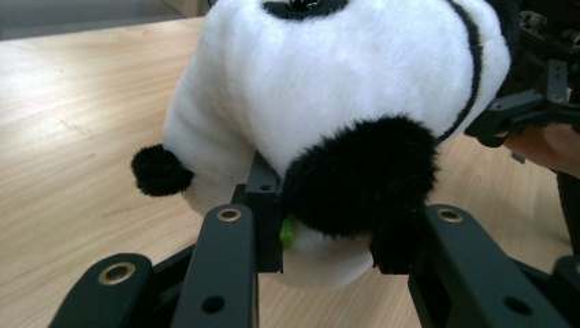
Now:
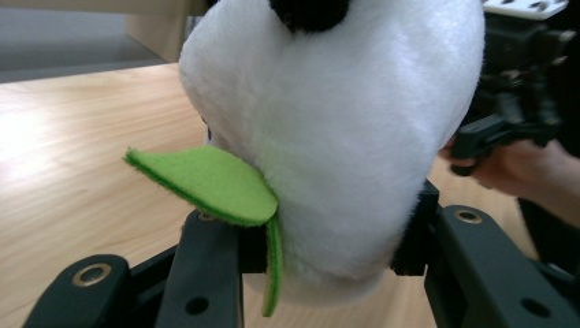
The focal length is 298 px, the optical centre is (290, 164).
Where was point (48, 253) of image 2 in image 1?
[57, 218]
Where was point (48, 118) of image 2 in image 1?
[57, 77]
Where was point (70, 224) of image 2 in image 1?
[78, 190]
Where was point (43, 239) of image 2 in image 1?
[51, 204]
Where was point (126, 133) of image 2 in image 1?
[136, 95]
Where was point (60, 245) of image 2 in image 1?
[69, 210]
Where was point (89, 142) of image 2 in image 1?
[98, 104]
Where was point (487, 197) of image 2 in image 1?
[520, 172]
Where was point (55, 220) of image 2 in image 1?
[63, 185]
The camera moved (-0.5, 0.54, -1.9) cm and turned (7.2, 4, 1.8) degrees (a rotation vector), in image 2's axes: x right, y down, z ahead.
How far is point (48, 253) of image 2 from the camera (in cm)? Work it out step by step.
Match in image 1: (57, 218)
Lens distortion: small
Corrected for the turn = (57, 218) rotated by (-7.2, -4, -1.8) degrees = (15, 271)
Shift in x = 15 - 48 = -33 px
Pixels from centre = 15 - 290 = -275 px
Depth = (focal length * move right - pixels from centre * move ahead) / shift = (298 * (-0.5) - (-275) * (-1.9)) / (-33) = (-149 - 522.5) / (-33) = -671.5 / (-33) = 20.3 cm
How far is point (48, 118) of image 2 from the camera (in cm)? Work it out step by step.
Match in image 1: (57, 77)
Lens distortion: small
Corrected for the turn = (57, 77) rotated by (-7.2, -4, -1.8) degrees = (27, 120)
Shift in x = 27 - 48 = -21 px
Pixels from centre = 27 - 290 = -263 px
Depth = (focal length * move right - pixels from centre * move ahead) / shift = (298 * (-0.5) - (-263) * (-1.9)) / (-21) = (-149 - 499.7) / (-21) = -648.7 / (-21) = 30.9 cm
